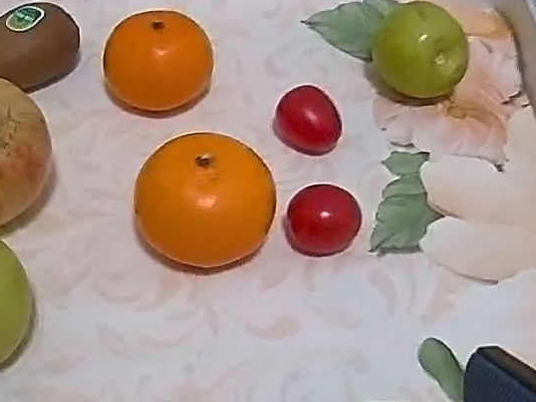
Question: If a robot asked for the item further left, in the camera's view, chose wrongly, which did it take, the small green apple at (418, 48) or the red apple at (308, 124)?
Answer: the small green apple

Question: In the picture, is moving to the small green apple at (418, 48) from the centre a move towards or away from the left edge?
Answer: away from

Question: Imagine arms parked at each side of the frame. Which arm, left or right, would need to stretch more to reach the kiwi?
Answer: right

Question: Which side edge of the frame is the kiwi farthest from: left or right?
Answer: right

